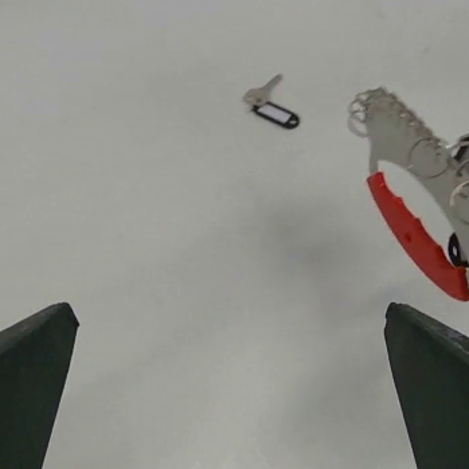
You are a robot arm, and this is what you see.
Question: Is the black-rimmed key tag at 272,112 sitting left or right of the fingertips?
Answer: I'm going with right.

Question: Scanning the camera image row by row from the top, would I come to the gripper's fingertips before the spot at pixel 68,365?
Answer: Yes.

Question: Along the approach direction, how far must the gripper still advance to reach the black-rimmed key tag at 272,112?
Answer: 34.3 centimeters in the pointing direction.

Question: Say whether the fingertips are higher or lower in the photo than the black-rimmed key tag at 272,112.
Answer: In the photo, the fingertips appear lower than the black-rimmed key tag at 272,112.

